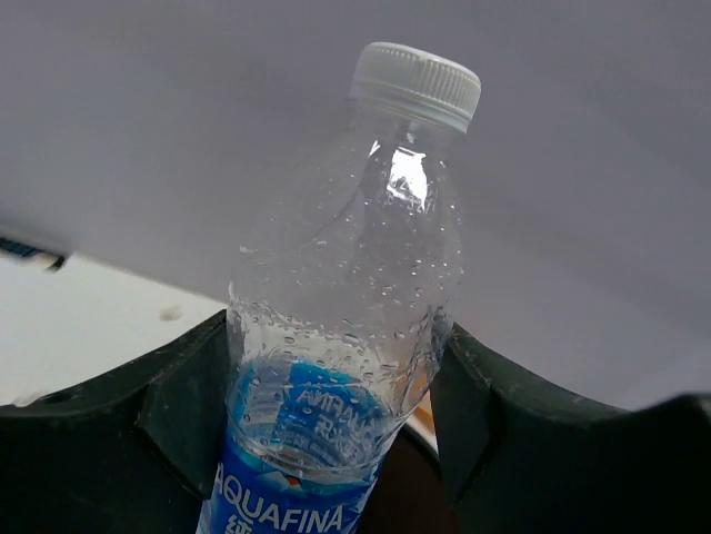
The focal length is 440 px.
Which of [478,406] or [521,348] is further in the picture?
[521,348]

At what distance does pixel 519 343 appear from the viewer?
793 mm

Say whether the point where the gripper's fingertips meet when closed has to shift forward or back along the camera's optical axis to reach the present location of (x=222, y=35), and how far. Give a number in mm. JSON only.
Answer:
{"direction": "forward", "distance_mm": 291}

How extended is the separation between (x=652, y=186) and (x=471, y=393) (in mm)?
630

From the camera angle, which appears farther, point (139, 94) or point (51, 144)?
point (51, 144)

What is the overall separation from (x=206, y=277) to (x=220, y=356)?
22.52 inches

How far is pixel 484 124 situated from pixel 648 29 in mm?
182

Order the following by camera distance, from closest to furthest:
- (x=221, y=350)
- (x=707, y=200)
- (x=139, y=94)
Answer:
(x=221, y=350) → (x=139, y=94) → (x=707, y=200)

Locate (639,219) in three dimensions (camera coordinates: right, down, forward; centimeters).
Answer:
(41.2, -7.2, 60.9)

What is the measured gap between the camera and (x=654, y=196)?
58.4cm

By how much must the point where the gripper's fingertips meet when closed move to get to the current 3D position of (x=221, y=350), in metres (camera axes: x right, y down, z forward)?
(-0.030, 0.006, -0.026)

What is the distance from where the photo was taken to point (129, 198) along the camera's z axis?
0.570 metres

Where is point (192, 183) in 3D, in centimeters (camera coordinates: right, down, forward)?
(-19.7, -11.2, 55.6)

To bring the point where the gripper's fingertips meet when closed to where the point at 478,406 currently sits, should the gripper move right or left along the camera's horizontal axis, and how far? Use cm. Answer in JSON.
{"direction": "right", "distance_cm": 3.1}

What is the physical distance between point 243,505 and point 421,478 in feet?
1.051

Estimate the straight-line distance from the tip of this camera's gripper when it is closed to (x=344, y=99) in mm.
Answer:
399

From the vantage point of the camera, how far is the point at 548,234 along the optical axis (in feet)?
2.042

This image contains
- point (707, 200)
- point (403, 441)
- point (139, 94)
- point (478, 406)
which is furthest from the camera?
point (707, 200)

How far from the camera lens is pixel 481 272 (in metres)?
0.670

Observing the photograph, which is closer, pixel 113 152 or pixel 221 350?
pixel 221 350

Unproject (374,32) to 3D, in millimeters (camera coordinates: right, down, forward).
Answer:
(29, -244, 444)

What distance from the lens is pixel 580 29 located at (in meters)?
0.448

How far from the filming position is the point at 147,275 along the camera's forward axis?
0.646 meters

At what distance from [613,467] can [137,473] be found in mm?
73

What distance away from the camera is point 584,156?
1.777 feet

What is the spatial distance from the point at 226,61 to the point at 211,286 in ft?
1.114

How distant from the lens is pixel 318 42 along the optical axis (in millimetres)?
449
